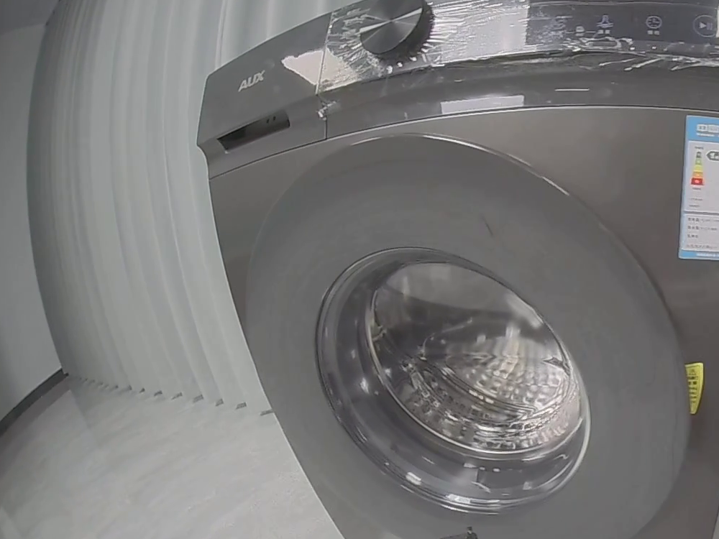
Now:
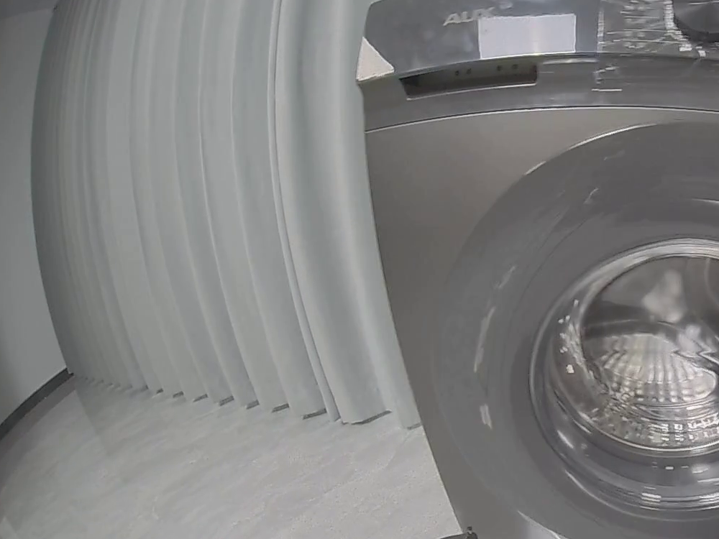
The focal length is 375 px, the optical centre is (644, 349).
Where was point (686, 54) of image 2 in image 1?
[378, 75]
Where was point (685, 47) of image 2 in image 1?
[378, 68]
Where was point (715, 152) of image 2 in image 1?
[384, 165]
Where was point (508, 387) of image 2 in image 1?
[308, 385]
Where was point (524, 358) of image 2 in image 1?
[312, 360]
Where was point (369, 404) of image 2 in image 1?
hidden
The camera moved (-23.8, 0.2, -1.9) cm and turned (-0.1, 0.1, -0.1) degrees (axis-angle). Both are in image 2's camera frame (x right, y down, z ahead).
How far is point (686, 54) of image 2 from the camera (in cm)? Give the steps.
Match in image 1: (378, 75)
Lens distortion: too large to triangulate
Depth ~ 23.0 cm
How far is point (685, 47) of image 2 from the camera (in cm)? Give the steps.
Match in image 1: (378, 68)
Lens distortion: too large to triangulate
Depth ~ 22.8 cm
